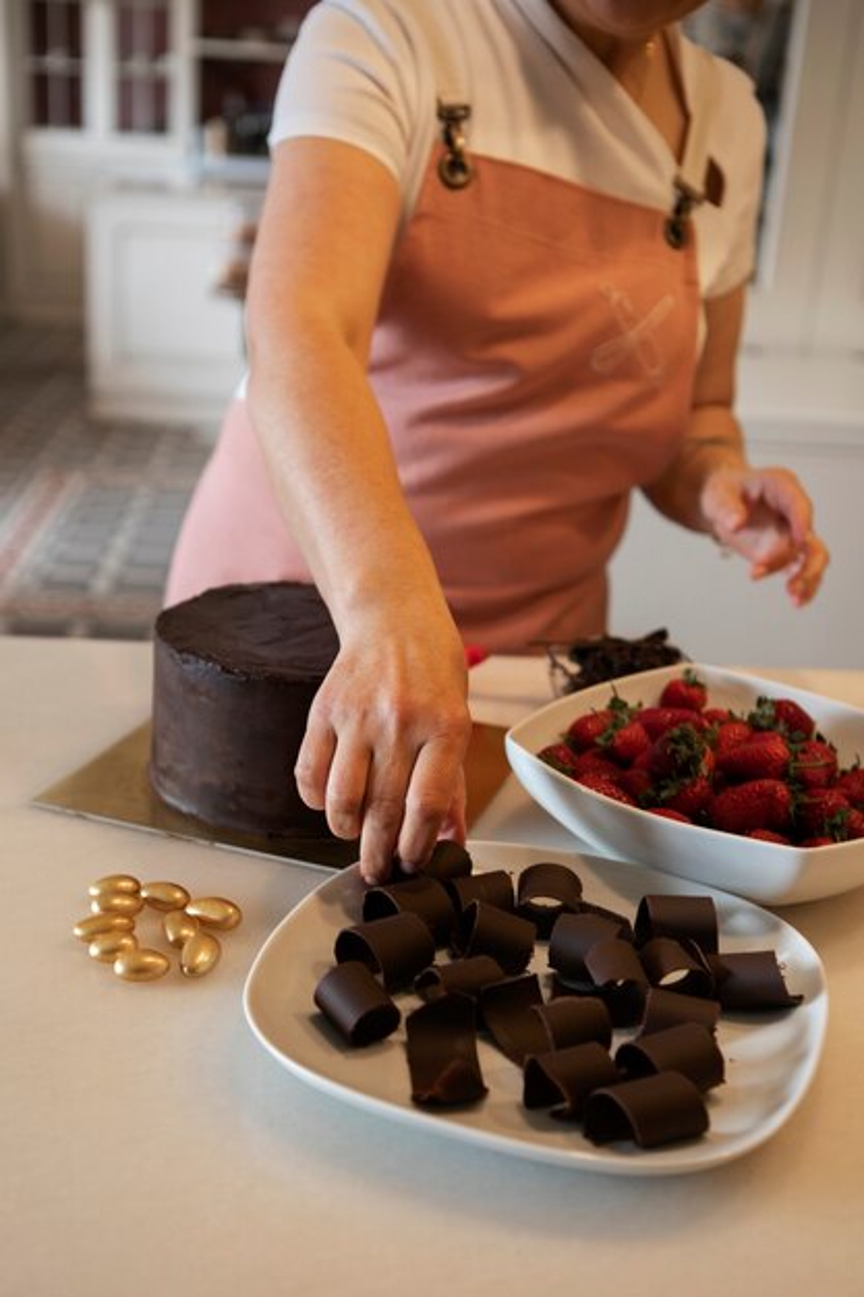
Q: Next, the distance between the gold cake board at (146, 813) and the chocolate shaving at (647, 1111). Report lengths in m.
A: 0.394 m
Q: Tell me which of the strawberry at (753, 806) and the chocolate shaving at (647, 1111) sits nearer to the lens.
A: the chocolate shaving
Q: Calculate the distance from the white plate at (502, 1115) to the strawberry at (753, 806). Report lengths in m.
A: 0.251 m
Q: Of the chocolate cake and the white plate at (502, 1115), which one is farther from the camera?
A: the chocolate cake
